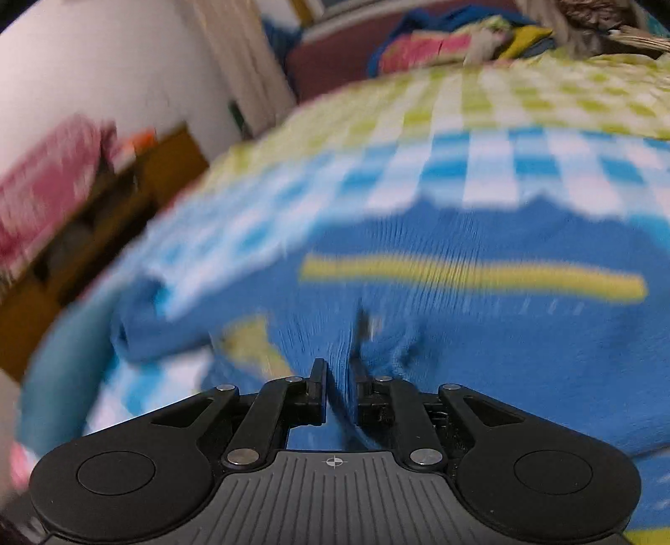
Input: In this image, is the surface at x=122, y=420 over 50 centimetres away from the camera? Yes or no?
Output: No.
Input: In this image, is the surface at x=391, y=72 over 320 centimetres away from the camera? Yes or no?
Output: No.
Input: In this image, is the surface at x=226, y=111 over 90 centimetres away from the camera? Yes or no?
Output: Yes.
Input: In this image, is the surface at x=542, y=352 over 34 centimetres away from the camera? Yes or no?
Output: No.
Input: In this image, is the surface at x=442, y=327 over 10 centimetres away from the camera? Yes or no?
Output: Yes.
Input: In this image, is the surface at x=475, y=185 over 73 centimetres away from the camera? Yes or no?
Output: No.
